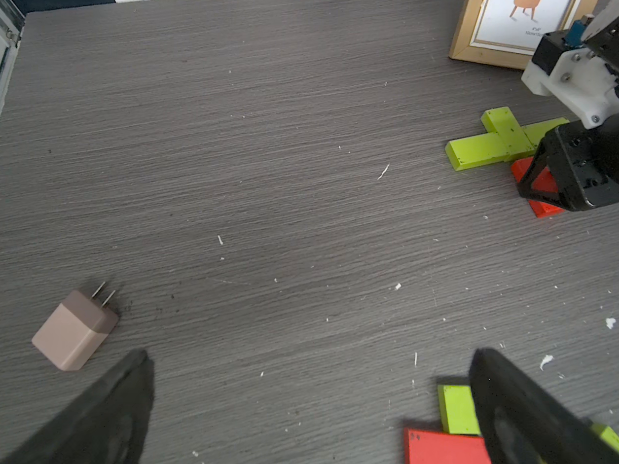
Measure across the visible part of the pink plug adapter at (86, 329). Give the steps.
Physical size ≈ 4.6 cm
Edges: (58, 305), (102, 342)
Size in pixels = sqrt((102 - 58)^2 + (342 - 305)^2) = 57 px
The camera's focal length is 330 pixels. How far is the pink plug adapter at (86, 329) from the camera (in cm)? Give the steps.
Depth = focal length * physical size / size in pixels = 330 * 4.6 / 57 = 26.6 cm
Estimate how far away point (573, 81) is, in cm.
28.3
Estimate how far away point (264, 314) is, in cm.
29.9
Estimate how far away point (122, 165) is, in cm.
37.1
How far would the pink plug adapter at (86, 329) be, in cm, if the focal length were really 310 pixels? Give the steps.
Depth = focal length * physical size / size in pixels = 310 * 4.6 / 57 = 25.0 cm
